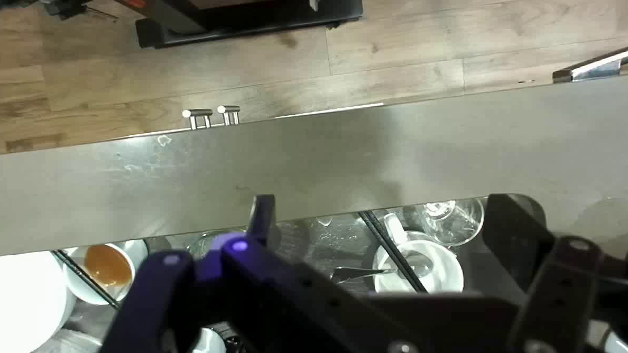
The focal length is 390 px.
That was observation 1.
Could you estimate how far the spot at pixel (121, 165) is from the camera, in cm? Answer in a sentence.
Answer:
The camera sees the spot at pixel (121, 165) at a depth of 34.6 cm.
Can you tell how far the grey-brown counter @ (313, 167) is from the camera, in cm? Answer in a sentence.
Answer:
The distance between the lens and the grey-brown counter @ (313, 167) is 35.2 cm.
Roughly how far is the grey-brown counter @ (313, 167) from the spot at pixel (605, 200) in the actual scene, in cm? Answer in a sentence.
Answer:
Between the grey-brown counter @ (313, 167) and the spot at pixel (605, 200), the distance is 26.9 cm.
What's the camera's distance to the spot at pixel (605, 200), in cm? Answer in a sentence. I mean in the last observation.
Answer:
The spot at pixel (605, 200) has a depth from the camera of 35.8 cm.
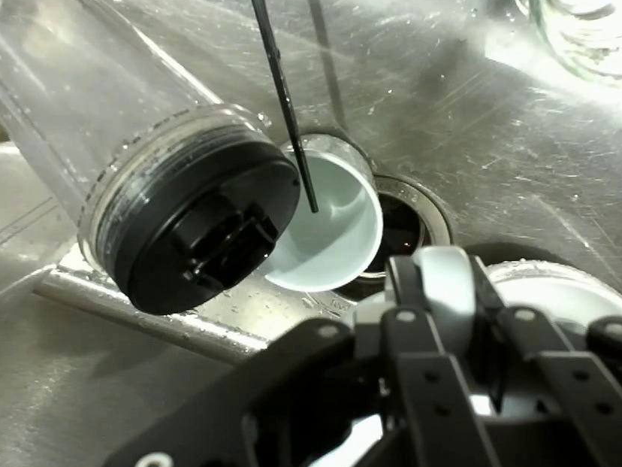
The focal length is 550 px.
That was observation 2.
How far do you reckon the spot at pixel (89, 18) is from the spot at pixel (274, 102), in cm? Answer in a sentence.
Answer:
The estimated distance from the spot at pixel (274, 102) to the spot at pixel (89, 18) is 12.3 cm.
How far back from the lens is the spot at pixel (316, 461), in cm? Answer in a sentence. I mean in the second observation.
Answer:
The distance between the lens and the spot at pixel (316, 461) is 11.4 cm.
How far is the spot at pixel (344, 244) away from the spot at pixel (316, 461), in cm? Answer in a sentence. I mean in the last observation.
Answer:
As the crow flies, the spot at pixel (344, 244) to the spot at pixel (316, 461) is 23.3 cm.
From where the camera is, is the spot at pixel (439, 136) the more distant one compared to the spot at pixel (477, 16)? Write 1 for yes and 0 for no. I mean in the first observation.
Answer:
0
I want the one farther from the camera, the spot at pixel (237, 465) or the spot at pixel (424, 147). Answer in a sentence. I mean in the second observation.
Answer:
Ranking the spot at pixel (237, 465) and the spot at pixel (424, 147) by depth, the farther comes out as the spot at pixel (424, 147).
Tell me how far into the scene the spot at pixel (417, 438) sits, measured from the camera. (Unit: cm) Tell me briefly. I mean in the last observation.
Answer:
The spot at pixel (417, 438) sits 7.9 cm from the camera.
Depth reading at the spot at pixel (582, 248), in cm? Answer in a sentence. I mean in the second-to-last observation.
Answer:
Measured from the camera, the spot at pixel (582, 248) is 11.4 cm away.
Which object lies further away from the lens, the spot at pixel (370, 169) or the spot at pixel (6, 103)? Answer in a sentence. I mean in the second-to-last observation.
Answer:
Of the spot at pixel (370, 169) and the spot at pixel (6, 103), the more remote from the camera is the spot at pixel (6, 103).
